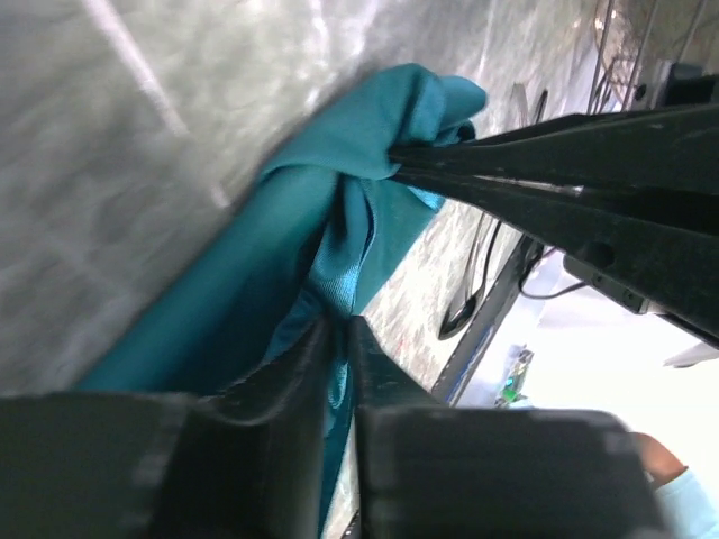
Of the two, the spot at pixel x=58, y=43 and the spot at pixel x=455, y=386, the farther is the spot at pixel x=455, y=386.
Of the spot at pixel x=470, y=291 and the spot at pixel x=677, y=250, the one with the larger depth is the spot at pixel x=470, y=291.
Measured from the camera, the farther of the spot at pixel x=375, y=267 and the spot at pixel x=218, y=280 is the spot at pixel x=375, y=267.
The segment joining the spot at pixel x=455, y=386 and the spot at pixel x=470, y=291 has a length of 0.148 meters.
The image puts the spot at pixel x=394, y=48 at a depth of 0.157 meters.
